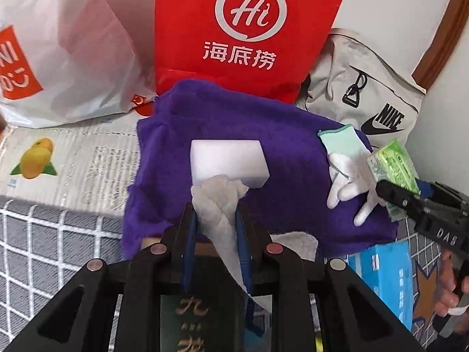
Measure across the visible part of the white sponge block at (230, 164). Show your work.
Actual span ~ 8.3 cm
Edge pixels: (190, 164), (266, 164)
Apparent span = 266 - 190 = 76 px
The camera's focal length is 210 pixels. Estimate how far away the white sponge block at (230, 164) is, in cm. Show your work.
Depth = focal length * actual span / apparent span = 210 * 8.3 / 76 = 22.9 cm
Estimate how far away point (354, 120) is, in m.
0.304
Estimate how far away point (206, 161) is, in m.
0.213
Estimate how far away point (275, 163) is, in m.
0.270
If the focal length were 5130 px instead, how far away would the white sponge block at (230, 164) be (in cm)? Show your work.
Depth = focal length * actual span / apparent span = 5130 * 8.3 / 76 = 560.3 cm
